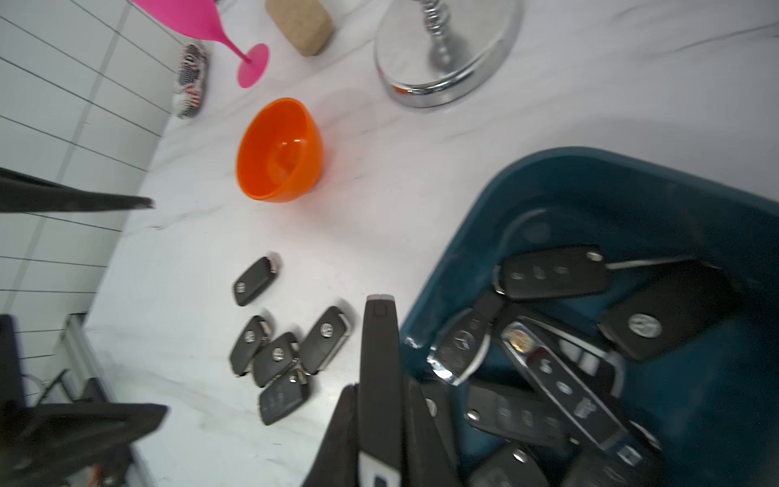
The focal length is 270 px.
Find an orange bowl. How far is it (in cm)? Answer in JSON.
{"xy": [280, 151], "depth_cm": 34.4}
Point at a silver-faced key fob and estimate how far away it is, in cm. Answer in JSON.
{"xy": [255, 335], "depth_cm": 31.1}
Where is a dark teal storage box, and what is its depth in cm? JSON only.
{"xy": [572, 195], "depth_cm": 19.4}
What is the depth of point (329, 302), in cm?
29.4
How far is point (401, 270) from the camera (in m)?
0.263
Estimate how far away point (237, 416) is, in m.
0.320
